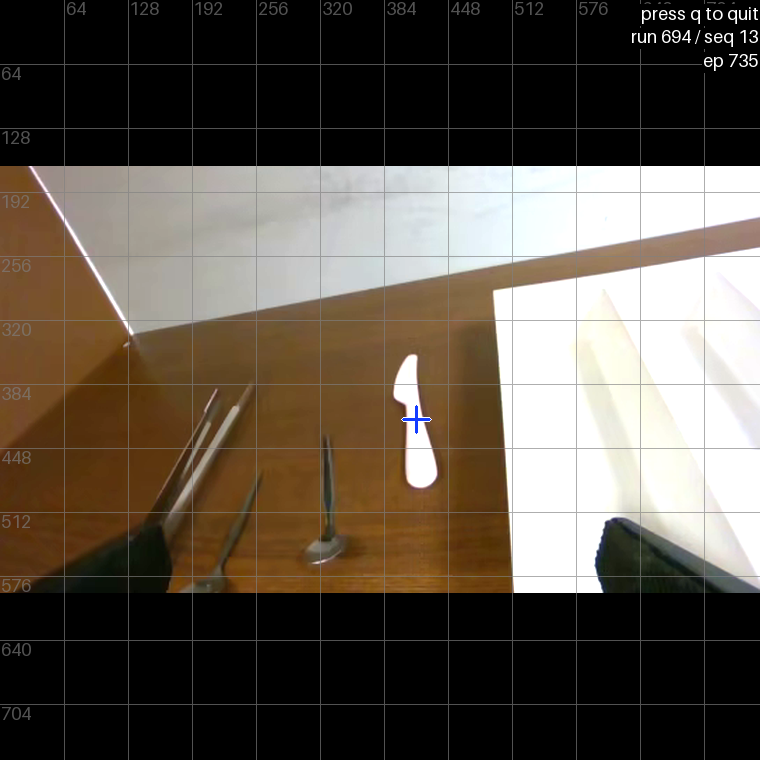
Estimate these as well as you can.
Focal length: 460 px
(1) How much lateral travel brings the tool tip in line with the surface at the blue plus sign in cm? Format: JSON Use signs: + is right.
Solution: {"right_cm": 2.4}
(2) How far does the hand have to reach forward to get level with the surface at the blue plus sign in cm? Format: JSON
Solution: {"answer_cm": 24.3}
